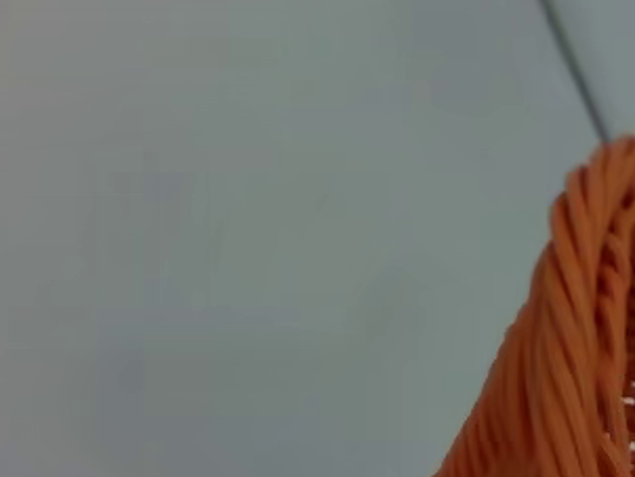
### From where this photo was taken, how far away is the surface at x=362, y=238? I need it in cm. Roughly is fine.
About 43 cm

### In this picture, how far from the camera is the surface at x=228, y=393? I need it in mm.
About 417 mm

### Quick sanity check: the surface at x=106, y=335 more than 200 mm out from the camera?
Yes

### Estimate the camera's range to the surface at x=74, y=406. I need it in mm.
About 380 mm

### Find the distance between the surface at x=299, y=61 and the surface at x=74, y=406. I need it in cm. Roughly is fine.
About 12 cm

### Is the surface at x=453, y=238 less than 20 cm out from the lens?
No

